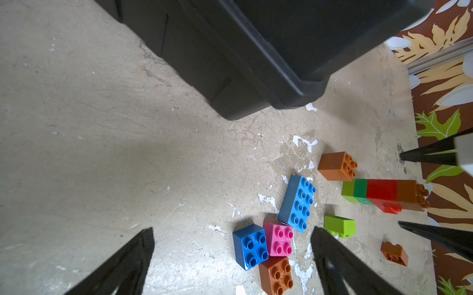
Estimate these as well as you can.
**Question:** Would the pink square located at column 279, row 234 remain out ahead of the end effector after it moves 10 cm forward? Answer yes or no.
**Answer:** no

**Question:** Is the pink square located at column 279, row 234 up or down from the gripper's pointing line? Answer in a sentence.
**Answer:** In the gripper frame, pointing straight at the pink square located at column 279, row 234 requires the gripper to move down.

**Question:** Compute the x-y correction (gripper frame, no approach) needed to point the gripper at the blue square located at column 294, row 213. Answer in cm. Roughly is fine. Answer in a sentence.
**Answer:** Aligning the claw with the blue square located at column 294, row 213 in the end effector's frame takes 8 cm right and 8 cm down.

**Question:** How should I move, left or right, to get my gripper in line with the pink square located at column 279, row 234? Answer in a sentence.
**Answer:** Measured against the claw, the pink square located at column 279, row 234 lies right.

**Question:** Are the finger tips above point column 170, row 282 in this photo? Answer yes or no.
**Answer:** Yes.

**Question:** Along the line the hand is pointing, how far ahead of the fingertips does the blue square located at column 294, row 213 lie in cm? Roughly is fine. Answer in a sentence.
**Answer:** The remaining forward travel before the fingers are even with the blue square located at column 294, row 213 is 9 cm.

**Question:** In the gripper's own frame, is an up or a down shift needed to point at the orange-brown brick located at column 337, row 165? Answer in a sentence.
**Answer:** In the end effector's frame, pointing straight at the orange-brown brick located at column 337, row 165 requires the gripper to move down.

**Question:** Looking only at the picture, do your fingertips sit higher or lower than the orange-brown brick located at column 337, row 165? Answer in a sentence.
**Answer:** The fingertips are lower in the picture.

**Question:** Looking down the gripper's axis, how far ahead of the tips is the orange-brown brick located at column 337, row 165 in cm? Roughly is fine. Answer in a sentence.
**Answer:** The fingertips would come level with the orange-brown brick located at column 337, row 165 after a forward move of 15 cm.

